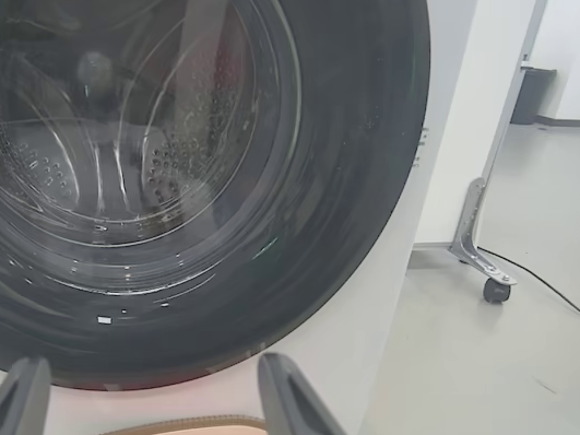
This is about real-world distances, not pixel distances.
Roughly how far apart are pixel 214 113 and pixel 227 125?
1.6 centimetres

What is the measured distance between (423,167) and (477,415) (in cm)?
52.0

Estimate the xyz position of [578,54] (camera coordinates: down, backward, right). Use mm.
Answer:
(-851, -3413, 1488)

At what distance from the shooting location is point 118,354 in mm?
445

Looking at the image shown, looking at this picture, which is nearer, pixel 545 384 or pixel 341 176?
pixel 341 176

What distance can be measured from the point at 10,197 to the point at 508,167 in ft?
7.70

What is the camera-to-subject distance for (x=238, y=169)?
492mm

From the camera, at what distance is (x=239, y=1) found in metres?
0.43

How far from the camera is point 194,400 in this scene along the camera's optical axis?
53.4cm

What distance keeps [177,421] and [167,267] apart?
0.17 metres

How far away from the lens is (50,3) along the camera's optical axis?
15.13 inches

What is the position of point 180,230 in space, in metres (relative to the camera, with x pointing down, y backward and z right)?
(0.012, -0.493, -0.099)

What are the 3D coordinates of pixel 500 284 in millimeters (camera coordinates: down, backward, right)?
(147, -1256, 426)

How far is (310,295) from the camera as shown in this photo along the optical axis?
0.48 meters

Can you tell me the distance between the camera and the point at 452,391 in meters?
0.92

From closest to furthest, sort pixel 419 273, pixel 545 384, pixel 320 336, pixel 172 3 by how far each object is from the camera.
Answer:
pixel 172 3 < pixel 320 336 < pixel 545 384 < pixel 419 273

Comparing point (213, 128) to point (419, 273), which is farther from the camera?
point (419, 273)

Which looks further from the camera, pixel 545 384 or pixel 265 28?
pixel 545 384

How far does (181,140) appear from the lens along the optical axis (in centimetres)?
47.1

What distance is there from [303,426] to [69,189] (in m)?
0.42

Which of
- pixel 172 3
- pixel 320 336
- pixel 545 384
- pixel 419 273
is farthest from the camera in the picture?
pixel 419 273

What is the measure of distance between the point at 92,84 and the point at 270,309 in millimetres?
244

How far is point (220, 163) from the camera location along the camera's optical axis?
19.15 inches
